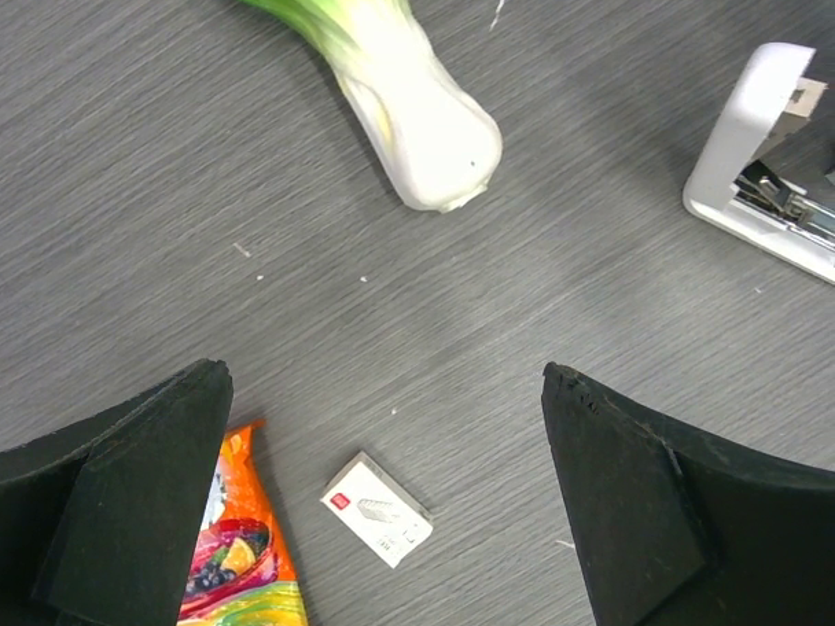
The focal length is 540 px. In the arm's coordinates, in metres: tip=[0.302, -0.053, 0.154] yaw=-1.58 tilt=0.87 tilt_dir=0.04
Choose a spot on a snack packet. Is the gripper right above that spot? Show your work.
Snack packet: at (241, 588)
Going straight down, the gripper lands at: (399, 342)
Error right in the picture ≈ -0.080 m
Error up in the picture ≈ -0.125 m
Picture right, in the arm's axes = (cos(yaw), sin(yaw)) = (cos(-1.58), sin(-1.58)) = (-0.009, -1.000)
Picture up, in the arm's axes = (-sin(yaw), cos(yaw)) = (1.000, -0.009)
Move = error right · picture right + error up · picture up = -0.080 · (-0.009, -1.000) + (-0.125) · (1.000, -0.009) = (-0.124, 0.081) m
Target = tip + move = (0.302, -0.053) + (-0.124, 0.081) = (0.178, 0.028) m
Distance to move = √((-0.124)² + 0.081²) = 0.148 m
Lined up (within 0.02 m)? 0.148 ≥ 0.02, so no
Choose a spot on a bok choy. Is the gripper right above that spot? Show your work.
Bok choy: at (437, 142)
Going straight down, the gripper lands at: (399, 342)
Error right in the picture ≈ 0.017 m
Error up in the picture ≈ 0.090 m
Picture right, in the arm's axes = (cos(yaw), sin(yaw)) = (cos(-1.58), sin(-1.58)) = (-0.009, -1.000)
Picture up, in the arm's axes = (-sin(yaw), cos(yaw)) = (1.000, -0.009)
Move = error right · picture right + error up · picture up = 0.017 · (-0.009, -1.000) + 0.090 · (1.000, -0.009) = (0.090, -0.018) m
Target = tip + move = (0.302, -0.053) + (0.090, -0.018) = (0.392, -0.071) m
Distance to move = √(0.090² + (-0.018)²) = 0.092 m
Lined up (within 0.02 m)? 0.092 ≥ 0.02, so no
